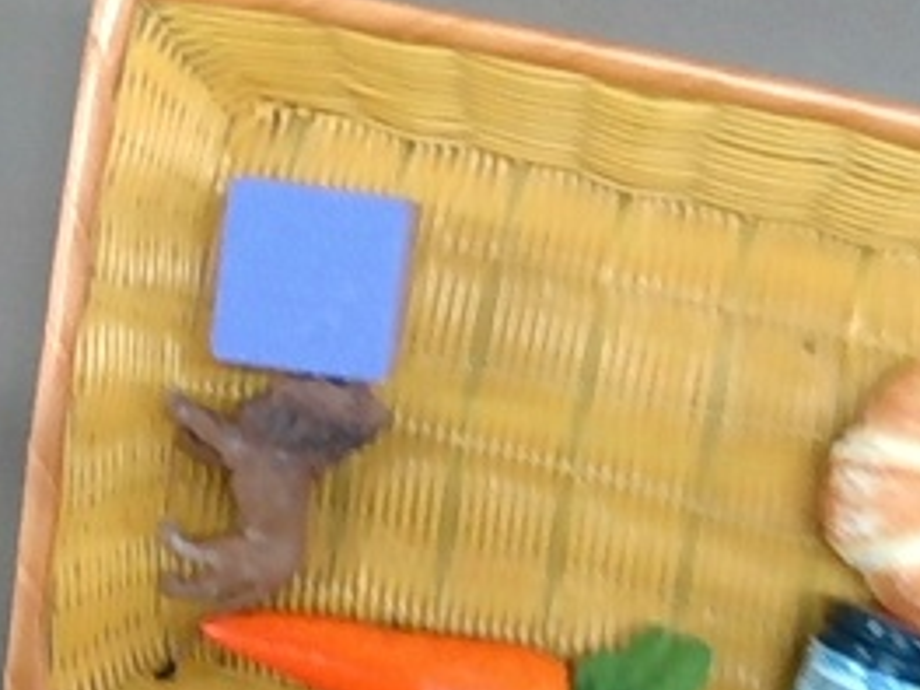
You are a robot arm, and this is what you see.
Prompt: A curtain is lowered over the photo from its top edge. Which of the cube at (309, 271) or the croissant-like toy gets covered first?
Response: The cube

Prompt: Which side of the croissant-like toy, right or left, should a spoon go if it must sit between the croissant-like toy and the cube at (309, 271) in the picture?
Response: Left

Prompt: From the camera's view, which side of the croissant-like toy should you push, left or right, to slide it toward the cube at (309, 271)?
Response: Right

Prompt: Suppose the gripper picks items starting from the bottom of the frame and working up. Which of the cube at (309, 271) or the croissant-like toy does it pick first?
Response: The croissant-like toy

